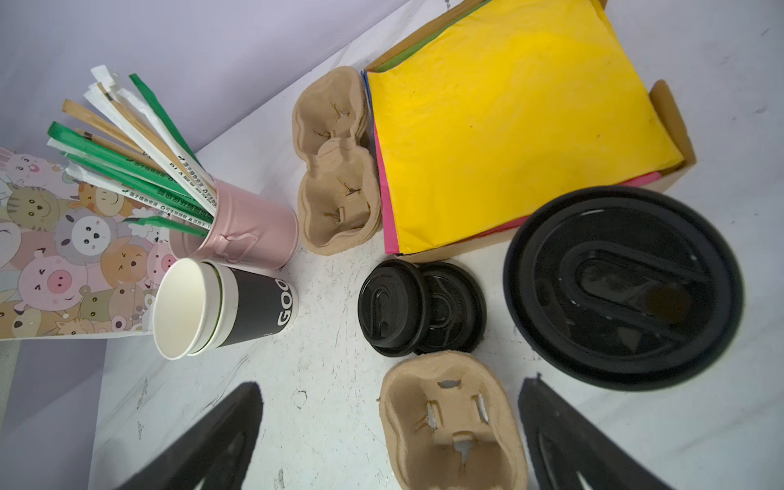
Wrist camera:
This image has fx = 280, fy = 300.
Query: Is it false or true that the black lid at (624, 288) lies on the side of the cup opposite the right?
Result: False
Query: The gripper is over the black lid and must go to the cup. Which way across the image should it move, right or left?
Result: Left
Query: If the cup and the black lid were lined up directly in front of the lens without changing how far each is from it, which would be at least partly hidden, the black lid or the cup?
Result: The cup
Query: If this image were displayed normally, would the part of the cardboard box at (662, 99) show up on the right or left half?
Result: Right
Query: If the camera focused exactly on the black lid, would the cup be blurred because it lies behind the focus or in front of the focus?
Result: Behind the focus
